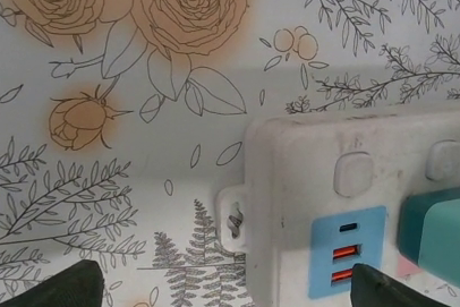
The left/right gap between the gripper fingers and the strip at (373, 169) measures 53 millimeters right.
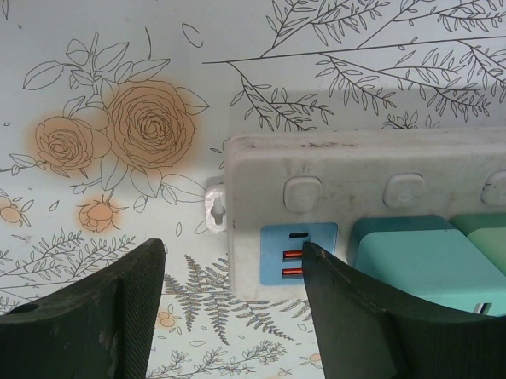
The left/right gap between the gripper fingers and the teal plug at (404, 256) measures 63 millimeters right.
